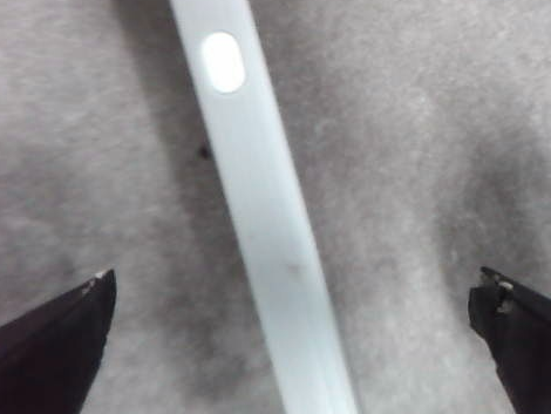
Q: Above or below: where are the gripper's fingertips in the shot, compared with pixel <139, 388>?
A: above
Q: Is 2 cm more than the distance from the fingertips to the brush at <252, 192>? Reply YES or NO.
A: NO
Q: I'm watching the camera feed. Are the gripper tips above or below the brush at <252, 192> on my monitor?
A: below
